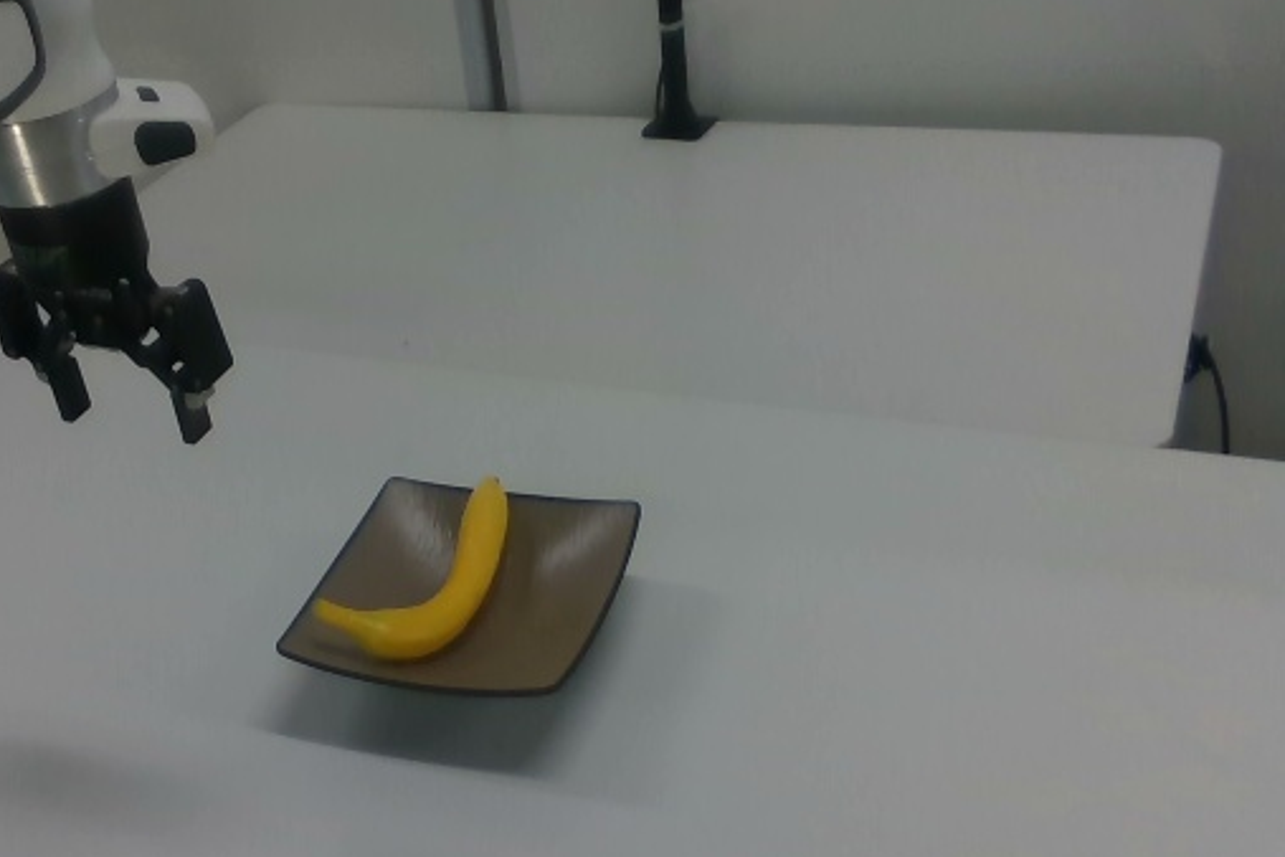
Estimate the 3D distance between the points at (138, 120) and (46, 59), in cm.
6.0
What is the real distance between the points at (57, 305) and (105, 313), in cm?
3.3
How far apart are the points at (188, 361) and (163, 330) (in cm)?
4.1
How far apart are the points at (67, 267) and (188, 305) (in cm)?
6.9
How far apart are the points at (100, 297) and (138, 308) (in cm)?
2.5
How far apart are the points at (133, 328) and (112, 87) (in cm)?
13.8
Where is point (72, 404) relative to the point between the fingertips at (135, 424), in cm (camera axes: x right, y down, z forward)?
-4.2, -1.3, 1.0
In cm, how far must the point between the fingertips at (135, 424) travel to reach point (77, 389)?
4.7
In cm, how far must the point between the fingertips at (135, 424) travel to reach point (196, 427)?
5.5
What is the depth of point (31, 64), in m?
0.745
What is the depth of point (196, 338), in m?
0.870
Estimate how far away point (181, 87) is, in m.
0.857
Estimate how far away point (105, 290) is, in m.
0.872
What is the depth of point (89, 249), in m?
0.840
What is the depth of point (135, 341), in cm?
88.1
